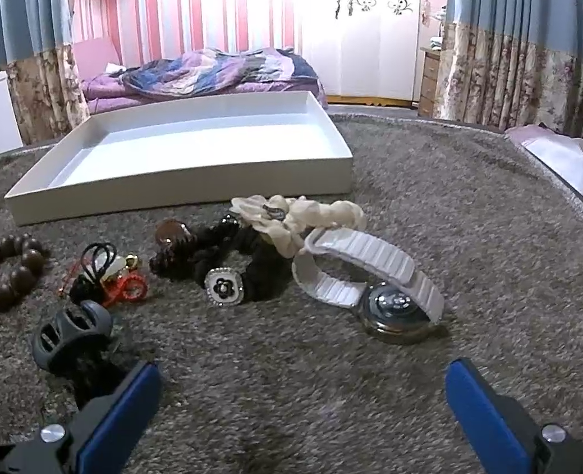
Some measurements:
Prompt: How far from the camera would you say the point at x=509, y=420 is, in cm? A rough figure will do.
Response: 7 centimeters

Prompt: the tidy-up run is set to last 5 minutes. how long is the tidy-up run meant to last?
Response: it's set to last 5 minutes.

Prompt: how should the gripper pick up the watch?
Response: gently by the band, avoiding the face

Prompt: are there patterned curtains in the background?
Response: yes, they hang on both sides of the room.

Prompt: Depth estimate for the cream scrunchie located at x=295, y=217, please. Report lengths in cm. A rough figure will do.
Response: 18 centimeters

Prompt: Report the depth difference of the white tray located at x=189, y=188 with respect to the flower charm located at x=225, y=287. Report lengths in cm. A rough figure will do.
Response: 8 centimeters

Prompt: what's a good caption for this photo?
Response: small accessories scattered on a grey carpet

